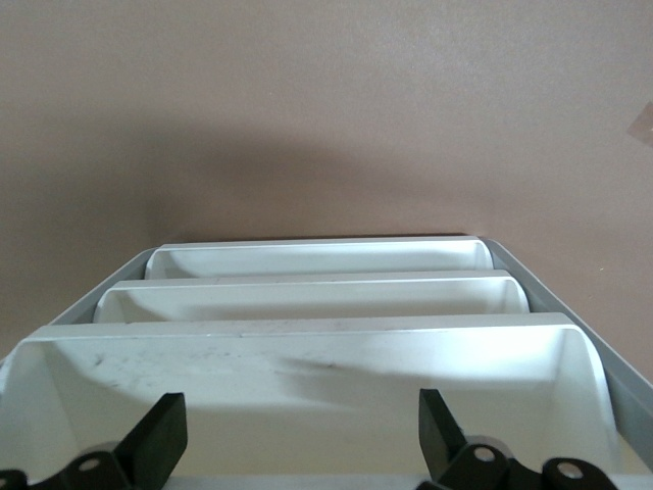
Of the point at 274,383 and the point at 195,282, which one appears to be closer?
the point at 274,383

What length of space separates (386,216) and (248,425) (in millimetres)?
183

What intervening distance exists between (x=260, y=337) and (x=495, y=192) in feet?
0.718

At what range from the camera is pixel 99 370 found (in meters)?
0.188

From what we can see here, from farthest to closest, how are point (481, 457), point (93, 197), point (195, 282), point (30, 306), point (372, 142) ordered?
point (30, 306) > point (93, 197) > point (372, 142) > point (195, 282) > point (481, 457)

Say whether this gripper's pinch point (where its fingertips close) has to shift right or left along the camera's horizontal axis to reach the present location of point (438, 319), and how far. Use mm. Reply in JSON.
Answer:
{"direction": "right", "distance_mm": 59}

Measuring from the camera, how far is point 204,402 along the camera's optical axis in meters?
0.191

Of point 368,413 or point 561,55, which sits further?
point 561,55

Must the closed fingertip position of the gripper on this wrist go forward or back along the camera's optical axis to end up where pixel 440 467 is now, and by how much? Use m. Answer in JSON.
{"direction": "back", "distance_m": 0.046}

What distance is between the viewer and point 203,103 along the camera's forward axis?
284mm

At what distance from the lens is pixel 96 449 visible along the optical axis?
11.1cm

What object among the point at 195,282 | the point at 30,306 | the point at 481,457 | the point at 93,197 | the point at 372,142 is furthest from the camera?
the point at 30,306

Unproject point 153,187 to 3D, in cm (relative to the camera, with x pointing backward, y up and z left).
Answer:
(-30.7, 4.9, 13.8)

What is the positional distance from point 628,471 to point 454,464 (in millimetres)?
95

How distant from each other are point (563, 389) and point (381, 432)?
87mm

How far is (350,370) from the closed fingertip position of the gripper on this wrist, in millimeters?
26

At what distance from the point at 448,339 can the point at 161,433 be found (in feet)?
0.384

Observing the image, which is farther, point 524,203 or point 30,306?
point 30,306

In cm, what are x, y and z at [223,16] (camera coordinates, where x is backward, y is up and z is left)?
(-26.3, 15.6, 7.1)

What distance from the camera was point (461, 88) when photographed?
0.903 feet

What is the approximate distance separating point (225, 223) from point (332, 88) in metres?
0.132

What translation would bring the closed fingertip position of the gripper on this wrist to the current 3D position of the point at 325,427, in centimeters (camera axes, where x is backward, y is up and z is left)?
(-3.0, -2.5, -0.9)

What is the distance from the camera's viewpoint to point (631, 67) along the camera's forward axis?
26.7 centimetres

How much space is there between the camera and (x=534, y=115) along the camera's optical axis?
0.281 meters

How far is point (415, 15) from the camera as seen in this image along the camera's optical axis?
0.260 meters

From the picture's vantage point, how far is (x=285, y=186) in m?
0.305

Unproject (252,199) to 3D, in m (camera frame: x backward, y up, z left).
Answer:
(-0.310, 0.039, 0.060)
